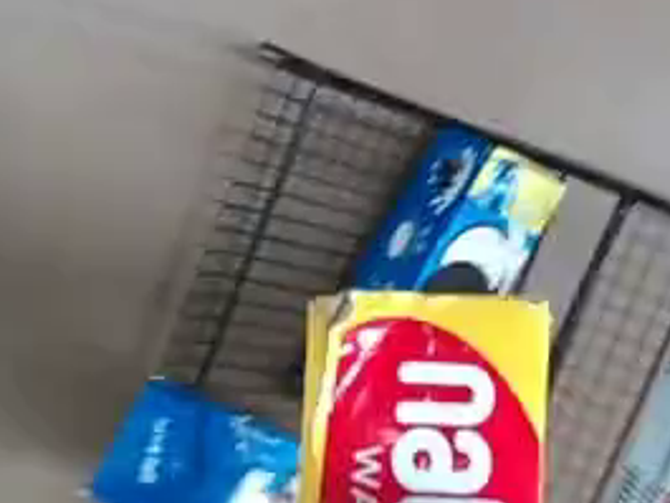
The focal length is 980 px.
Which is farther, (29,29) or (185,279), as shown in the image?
(185,279)

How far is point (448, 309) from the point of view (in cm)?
13.3

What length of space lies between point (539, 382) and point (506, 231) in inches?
16.35

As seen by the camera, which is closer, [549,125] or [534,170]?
[534,170]

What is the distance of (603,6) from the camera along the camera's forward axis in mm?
602

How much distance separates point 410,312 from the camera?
13.4 cm

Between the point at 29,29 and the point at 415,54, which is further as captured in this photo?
the point at 415,54

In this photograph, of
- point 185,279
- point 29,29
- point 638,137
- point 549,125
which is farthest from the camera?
point 638,137

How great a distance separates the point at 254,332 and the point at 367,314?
1.408 ft

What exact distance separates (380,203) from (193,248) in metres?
0.111

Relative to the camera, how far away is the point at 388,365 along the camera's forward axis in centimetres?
13.2

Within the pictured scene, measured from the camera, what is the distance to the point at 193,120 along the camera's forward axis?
50.2cm

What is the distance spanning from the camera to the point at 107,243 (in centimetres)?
50.3

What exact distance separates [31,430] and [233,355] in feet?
0.356

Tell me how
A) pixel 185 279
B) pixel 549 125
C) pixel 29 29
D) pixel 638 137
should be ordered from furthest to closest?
pixel 638 137, pixel 549 125, pixel 185 279, pixel 29 29

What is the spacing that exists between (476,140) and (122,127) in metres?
0.181

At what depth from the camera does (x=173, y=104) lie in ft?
1.624

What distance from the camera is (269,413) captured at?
583mm

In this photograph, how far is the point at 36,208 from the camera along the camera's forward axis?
482 mm

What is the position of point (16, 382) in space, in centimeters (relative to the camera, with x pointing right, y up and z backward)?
(-15.4, -6.4, -50.7)

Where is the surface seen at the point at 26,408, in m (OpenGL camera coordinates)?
(-0.151, -0.078, -0.513)

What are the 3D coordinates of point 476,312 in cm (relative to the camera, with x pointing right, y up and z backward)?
(1.9, -0.8, -13.2)

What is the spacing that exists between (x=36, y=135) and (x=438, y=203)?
20.3cm
